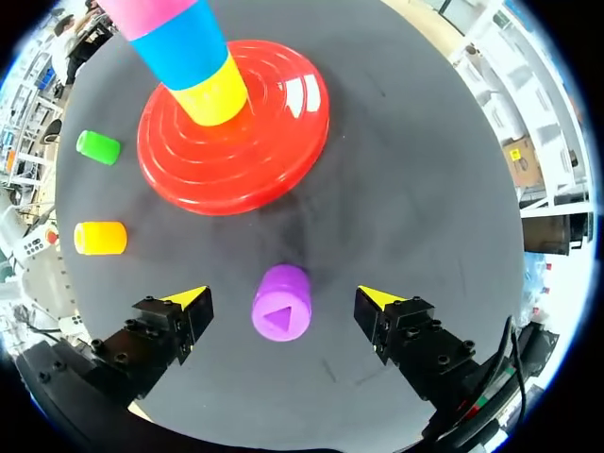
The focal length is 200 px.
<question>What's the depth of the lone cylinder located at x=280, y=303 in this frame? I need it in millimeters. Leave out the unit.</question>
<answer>95</answer>
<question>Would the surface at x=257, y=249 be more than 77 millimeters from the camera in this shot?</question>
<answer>yes</answer>
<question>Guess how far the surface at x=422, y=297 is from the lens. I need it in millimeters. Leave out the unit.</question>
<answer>137</answer>
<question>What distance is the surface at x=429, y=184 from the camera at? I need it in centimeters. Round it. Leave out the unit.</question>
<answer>14</answer>
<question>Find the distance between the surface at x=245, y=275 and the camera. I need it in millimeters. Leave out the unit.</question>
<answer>144</answer>
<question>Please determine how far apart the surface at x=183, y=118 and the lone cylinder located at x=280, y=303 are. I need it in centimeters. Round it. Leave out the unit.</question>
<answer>15</answer>
